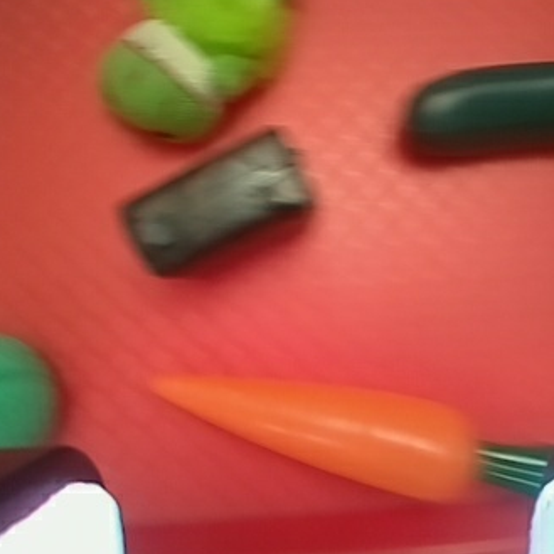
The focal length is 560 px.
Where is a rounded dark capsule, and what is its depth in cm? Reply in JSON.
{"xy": [517, 108], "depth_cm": 16.8}
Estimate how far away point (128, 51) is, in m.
0.162
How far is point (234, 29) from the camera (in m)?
0.161
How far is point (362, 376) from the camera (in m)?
0.187
